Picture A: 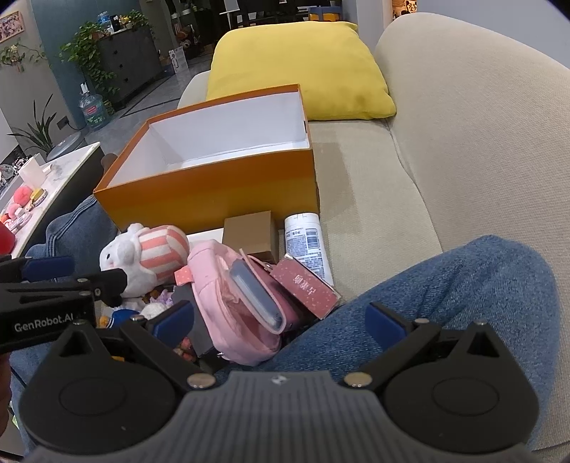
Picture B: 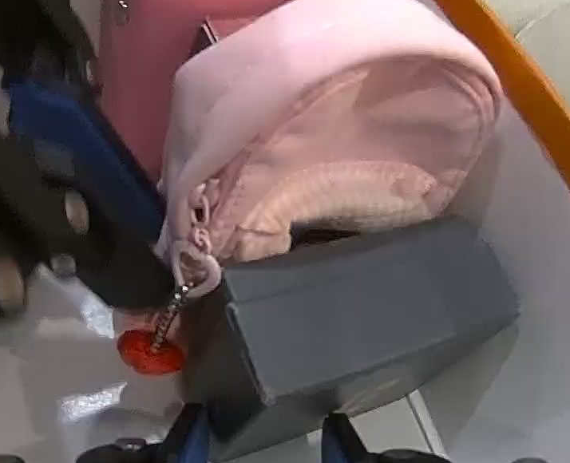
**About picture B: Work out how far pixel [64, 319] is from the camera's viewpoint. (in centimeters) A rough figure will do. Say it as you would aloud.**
seventeen centimetres

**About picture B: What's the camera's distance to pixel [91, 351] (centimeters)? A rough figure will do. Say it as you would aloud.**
seventeen centimetres

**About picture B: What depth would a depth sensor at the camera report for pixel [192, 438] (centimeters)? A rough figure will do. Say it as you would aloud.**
eleven centimetres

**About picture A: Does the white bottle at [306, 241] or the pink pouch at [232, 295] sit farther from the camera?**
the white bottle

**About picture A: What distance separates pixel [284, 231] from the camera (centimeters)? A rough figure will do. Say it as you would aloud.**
thirty-two centimetres

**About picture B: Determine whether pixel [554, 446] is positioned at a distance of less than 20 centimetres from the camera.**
yes

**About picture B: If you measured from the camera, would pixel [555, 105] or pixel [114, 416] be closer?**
pixel [555, 105]

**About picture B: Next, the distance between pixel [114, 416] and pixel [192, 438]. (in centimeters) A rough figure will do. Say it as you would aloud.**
six centimetres

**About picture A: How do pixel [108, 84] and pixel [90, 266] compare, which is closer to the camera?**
pixel [90, 266]

